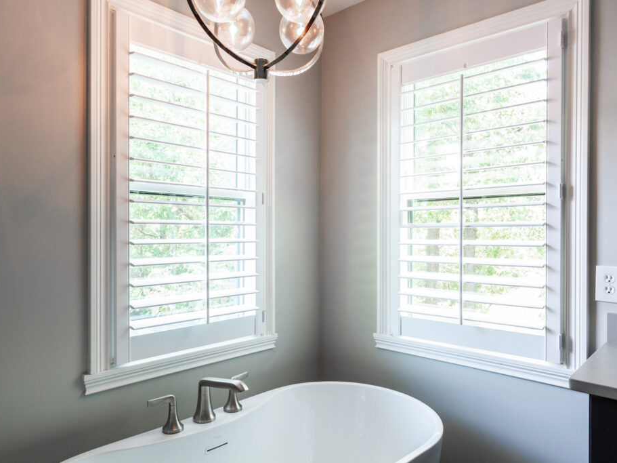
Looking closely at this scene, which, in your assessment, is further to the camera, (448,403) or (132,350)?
(448,403)

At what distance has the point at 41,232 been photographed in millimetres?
1453

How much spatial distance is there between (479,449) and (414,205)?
1.14 m

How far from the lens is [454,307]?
2017 mm

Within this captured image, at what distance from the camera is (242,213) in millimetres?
2131

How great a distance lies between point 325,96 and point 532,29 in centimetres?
110

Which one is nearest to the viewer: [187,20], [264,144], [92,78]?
[92,78]

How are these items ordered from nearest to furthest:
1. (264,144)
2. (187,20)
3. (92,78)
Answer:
(92,78), (187,20), (264,144)

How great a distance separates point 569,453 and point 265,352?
135 centimetres

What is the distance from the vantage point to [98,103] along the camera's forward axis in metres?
1.57

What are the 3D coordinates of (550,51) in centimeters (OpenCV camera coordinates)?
(96, -71, 176)

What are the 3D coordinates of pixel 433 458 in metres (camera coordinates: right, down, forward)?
(0.45, 0.81, 1.58)

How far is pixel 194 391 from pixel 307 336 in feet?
2.51

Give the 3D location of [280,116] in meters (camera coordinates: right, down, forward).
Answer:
(-0.15, -0.61, 2.30)

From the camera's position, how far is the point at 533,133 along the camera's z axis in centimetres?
181

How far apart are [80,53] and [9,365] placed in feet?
3.58

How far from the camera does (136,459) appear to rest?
1.48 metres

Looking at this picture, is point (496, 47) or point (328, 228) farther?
point (328, 228)

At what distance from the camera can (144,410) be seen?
68.4 inches

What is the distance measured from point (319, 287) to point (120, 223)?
1268 millimetres

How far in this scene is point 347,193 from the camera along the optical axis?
245cm

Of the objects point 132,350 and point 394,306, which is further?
point 394,306

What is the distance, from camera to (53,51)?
1.48m
